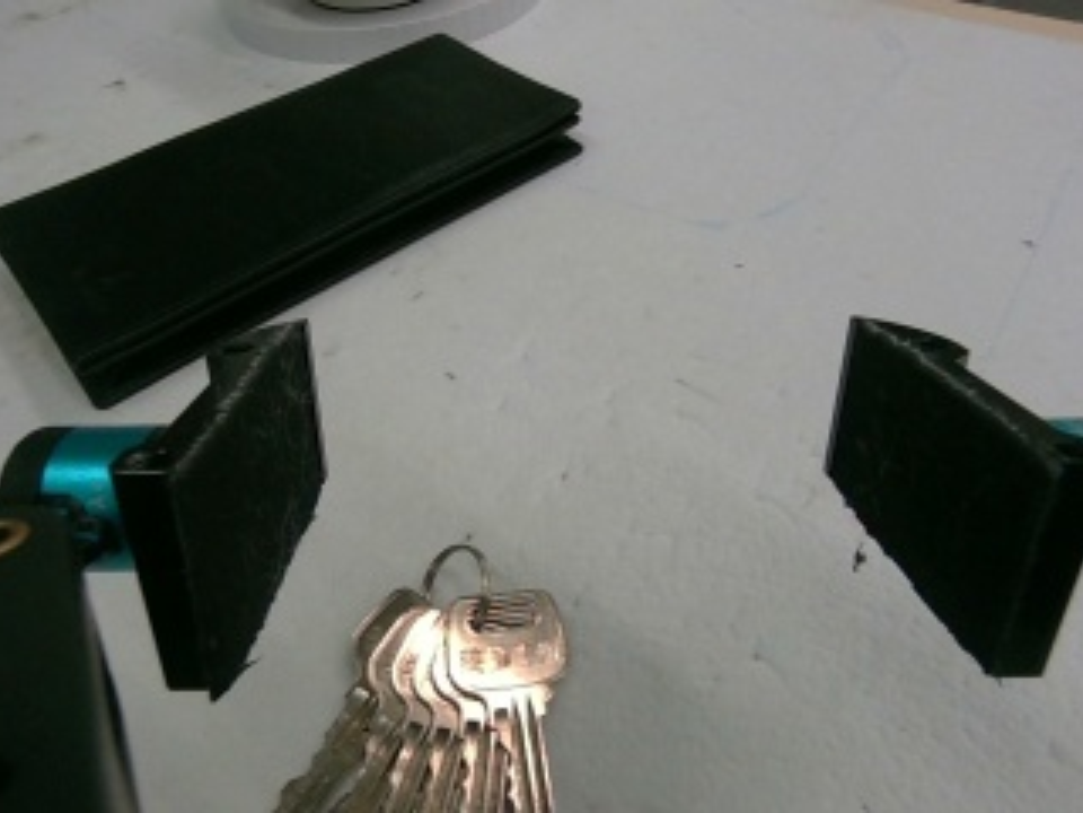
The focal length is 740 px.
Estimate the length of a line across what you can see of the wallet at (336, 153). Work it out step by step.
Actual size ≈ 18.1 cm
Endpoints: (40, 313), (502, 65)
Size in the image = sqrt((502 - 40)^2 + (313 - 65)^2) = 524 px
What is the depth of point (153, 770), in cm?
13.9
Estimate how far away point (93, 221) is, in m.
0.227
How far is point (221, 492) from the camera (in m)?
0.082
